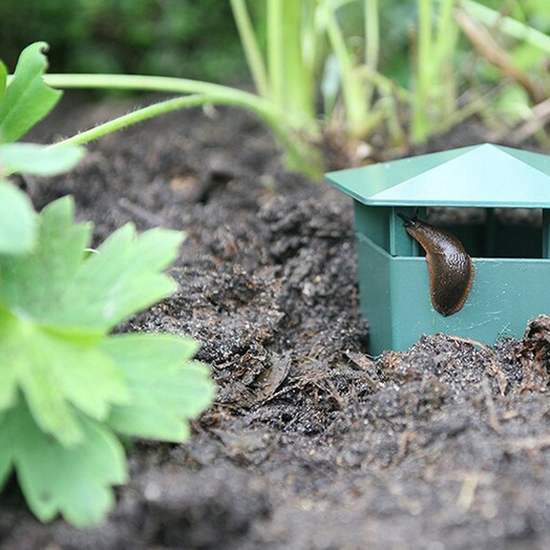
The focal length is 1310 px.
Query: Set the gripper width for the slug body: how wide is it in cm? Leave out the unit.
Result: 1.7
